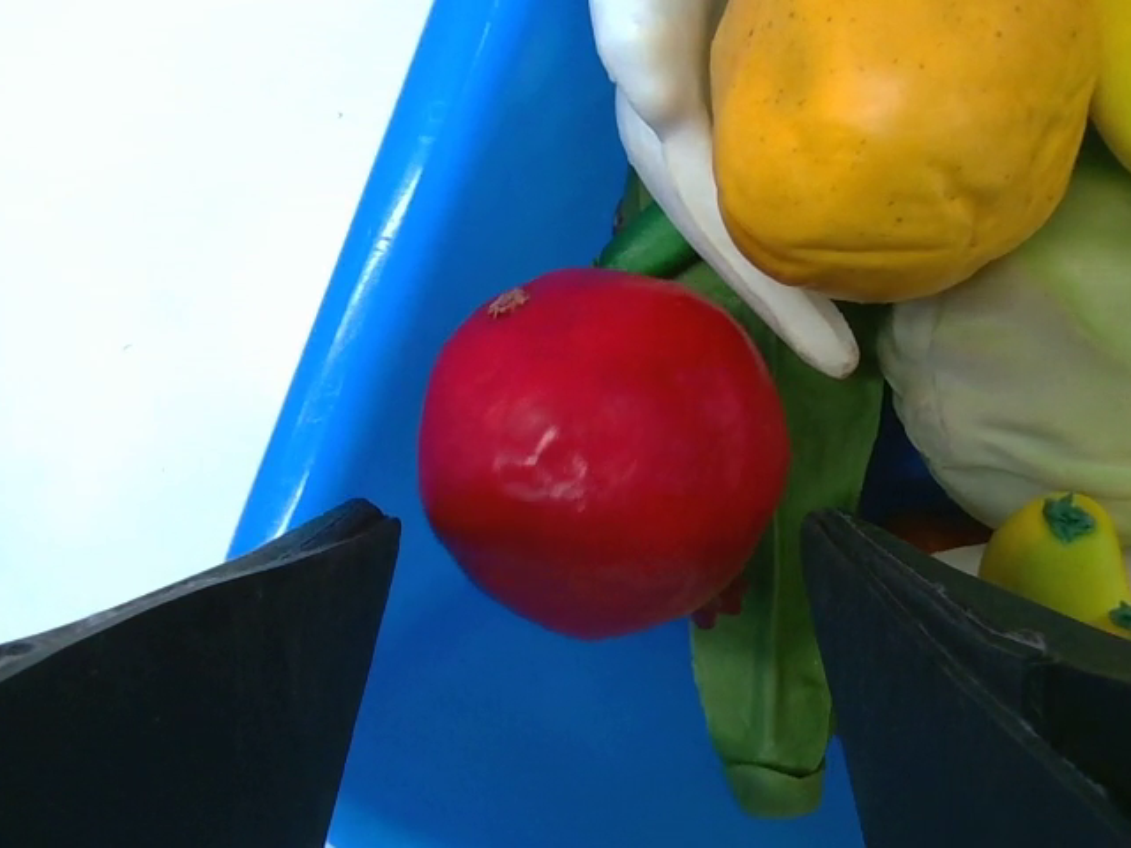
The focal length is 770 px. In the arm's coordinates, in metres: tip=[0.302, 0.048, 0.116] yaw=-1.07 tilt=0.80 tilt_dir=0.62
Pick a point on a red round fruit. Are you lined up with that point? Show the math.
Red round fruit: pixel (603, 449)
Going straight down, the gripper lands at: (594, 514)
Offset right in the picture ≈ 0.005 m
Offset up in the picture ≈ 0.017 m
Picture right, in the arm's axes = (cos(yaw), sin(yaw)) = (cos(-1.07), sin(-1.07)) = (0.480, -0.877)
Picture up, in the arm's axes = (-sin(yaw), cos(yaw)) = (0.877, 0.480)
Move = offset right × picture right + offset up × picture up = 0.005 × (0.480, -0.877) + 0.017 × (0.877, 0.480) = (0.017, 0.004) m
Target = tip + move = (0.302, 0.048) + (0.017, 0.004) = (0.319, 0.052) m
Length of the move = √(0.017² + 0.004²) = 0.017 m
Lined up (within 0.02 m)? 0.017 < 0.02, so yes
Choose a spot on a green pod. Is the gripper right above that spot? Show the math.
Green pod: pixel (783, 673)
Going straight down, the gripper lands at: (594, 514)
Offset right in the picture ≈ 0.040 m
Offset up in the picture ≈ -0.043 m
Picture right, in the arm's axes = (cos(yaw), sin(yaw)) = (cos(-1.07), sin(-1.07)) = (0.480, -0.877)
Picture up, in the arm's axes = (-sin(yaw), cos(yaw)) = (0.877, 0.480)
Move = offset right × picture right + offset up × picture up = 0.040 × (0.480, -0.877) + (-0.043) × (0.877, 0.480) = (-0.019, -0.056) m
Target = tip + move = (0.302, 0.048) + (-0.019, -0.056) = (0.283, -0.008) m
Length of the move = √((-0.019)² + (-0.056)²) = 0.059 m
Lined up (within 0.02 m)? 0.059 ≥ 0.02, so no
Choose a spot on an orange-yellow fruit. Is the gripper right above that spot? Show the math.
Orange-yellow fruit: pixel (896, 133)
Going straight down, the gripper lands at: (594, 514)
Offset right in the picture ≈ 0.042 m
Offset up in the picture ≈ 0.057 m
Picture right, in the arm's axes = (cos(yaw), sin(yaw)) = (cos(-1.07), sin(-1.07)) = (0.480, -0.877)
Picture up, in the arm's axes = (-sin(yaw), cos(yaw)) = (0.877, 0.480)
Move = offset right × picture right + offset up × picture up = 0.042 × (0.480, -0.877) + 0.057 × (0.877, 0.480) = (0.070, -0.009) m
Target = tip + move = (0.302, 0.048) + (0.070, -0.009) = (0.372, 0.039) m
Length of the move = √(0.070² + (-0.009)²) = 0.071 m
Lined up (within 0.02 m)? 0.071 ≥ 0.02, so no
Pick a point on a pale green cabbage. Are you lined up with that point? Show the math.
Pale green cabbage: pixel (1103, 391)
Going straight down, the gripper lands at: (594, 514)
Offset right in the picture ≈ 0.089 m
Offset up in the picture ≈ 0.025 m
Picture right, in the arm's axes = (cos(yaw), sin(yaw)) = (cos(-1.07), sin(-1.07)) = (0.480, -0.877)
Picture up, in the arm's axes = (-sin(yaw), cos(yaw)) = (0.877, 0.480)
Move = offset right × picture right + offset up × picture up = 0.089 × (0.480, -0.877) + 0.025 × (0.877, 0.480) = (0.065, -0.066) m
Target = tip + move = (0.302, 0.048) + (0.065, -0.066) = (0.367, -0.018) m
Length of the move = √(0.065² + (-0.066)²) = 0.093 m
Lined up (within 0.02 m)? 0.093 ≥ 0.02, so no
